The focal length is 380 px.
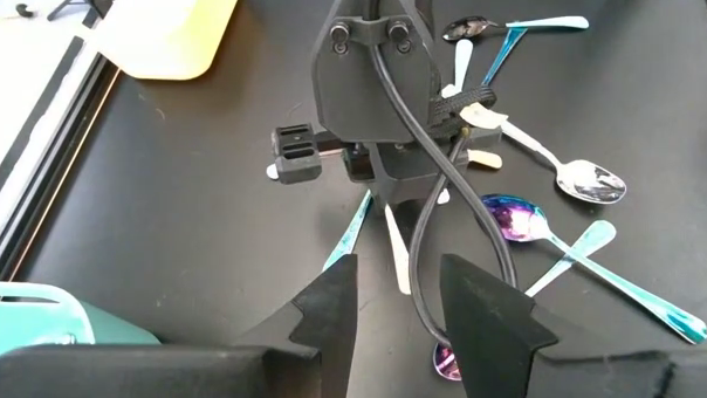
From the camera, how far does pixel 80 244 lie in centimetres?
39.7

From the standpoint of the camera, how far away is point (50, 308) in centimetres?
30.1

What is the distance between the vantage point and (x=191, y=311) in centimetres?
35.0

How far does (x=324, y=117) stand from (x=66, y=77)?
0.479 meters

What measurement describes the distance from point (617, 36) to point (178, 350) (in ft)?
1.772

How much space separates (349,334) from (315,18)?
49.1 centimetres

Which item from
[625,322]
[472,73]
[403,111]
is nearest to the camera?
[403,111]

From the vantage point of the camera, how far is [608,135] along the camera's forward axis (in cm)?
37.3

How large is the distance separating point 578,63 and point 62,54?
25.61 inches

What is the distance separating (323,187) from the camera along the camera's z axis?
0.388 meters

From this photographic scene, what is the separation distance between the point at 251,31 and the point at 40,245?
1.142ft

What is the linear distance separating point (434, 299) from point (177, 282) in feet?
0.795

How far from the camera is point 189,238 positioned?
0.383 m

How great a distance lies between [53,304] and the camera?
0.964 feet

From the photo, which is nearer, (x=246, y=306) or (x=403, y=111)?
(x=403, y=111)

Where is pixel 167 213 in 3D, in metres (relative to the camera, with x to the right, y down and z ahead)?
(-0.194, 0.015, 0.399)

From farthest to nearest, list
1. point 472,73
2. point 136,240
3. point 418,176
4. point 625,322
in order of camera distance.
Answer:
1. point 472,73
2. point 136,240
3. point 625,322
4. point 418,176

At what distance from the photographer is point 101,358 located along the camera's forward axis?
0.036m

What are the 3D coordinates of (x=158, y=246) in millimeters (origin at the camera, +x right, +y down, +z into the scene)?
(-196, 48, 384)

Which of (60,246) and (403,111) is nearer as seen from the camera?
(403,111)

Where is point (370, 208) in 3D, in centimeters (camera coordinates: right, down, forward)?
(1.7, 1.0, 37.1)

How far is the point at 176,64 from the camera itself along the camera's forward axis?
0.447 m

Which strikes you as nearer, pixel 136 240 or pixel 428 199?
pixel 428 199
